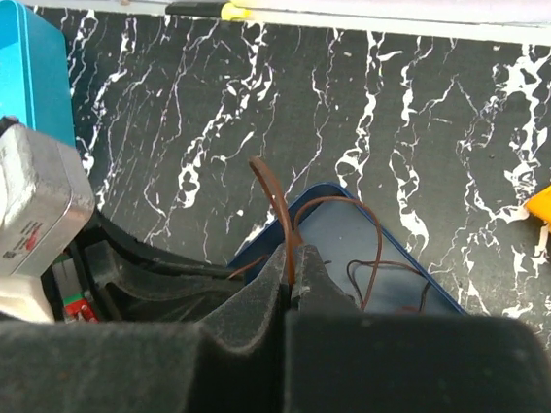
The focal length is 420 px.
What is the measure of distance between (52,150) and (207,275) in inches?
5.05

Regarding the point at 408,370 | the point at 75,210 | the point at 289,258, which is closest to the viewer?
the point at 408,370

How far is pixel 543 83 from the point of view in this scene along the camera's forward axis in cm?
33.1

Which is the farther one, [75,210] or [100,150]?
[100,150]

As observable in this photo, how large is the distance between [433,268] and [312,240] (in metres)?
0.10

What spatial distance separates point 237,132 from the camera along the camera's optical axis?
0.42 m

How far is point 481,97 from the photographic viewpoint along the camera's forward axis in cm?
34.7

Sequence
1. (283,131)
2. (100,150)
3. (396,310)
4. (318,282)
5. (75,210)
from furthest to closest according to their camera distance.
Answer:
(100,150), (283,131), (396,310), (75,210), (318,282)

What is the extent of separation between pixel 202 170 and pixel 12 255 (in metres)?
0.28

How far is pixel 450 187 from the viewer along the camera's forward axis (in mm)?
342

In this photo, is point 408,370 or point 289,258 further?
point 289,258

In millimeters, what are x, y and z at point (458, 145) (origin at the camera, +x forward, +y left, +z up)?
(346, -157, 52)

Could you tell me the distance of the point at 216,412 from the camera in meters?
0.04

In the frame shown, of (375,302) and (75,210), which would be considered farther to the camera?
(375,302)

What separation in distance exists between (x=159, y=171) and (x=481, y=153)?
1.002 feet

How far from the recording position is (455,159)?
0.34 m

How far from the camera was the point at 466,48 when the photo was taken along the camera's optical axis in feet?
1.18

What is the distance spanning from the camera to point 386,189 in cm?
35.9

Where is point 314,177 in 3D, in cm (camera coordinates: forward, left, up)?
(38.3, -3.6, 2.7)

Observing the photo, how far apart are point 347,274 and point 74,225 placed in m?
0.24

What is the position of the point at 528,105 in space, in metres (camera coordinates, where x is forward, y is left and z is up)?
(0.333, -0.213, 0.085)

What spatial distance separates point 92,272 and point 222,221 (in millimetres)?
215

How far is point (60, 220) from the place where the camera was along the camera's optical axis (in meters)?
0.15
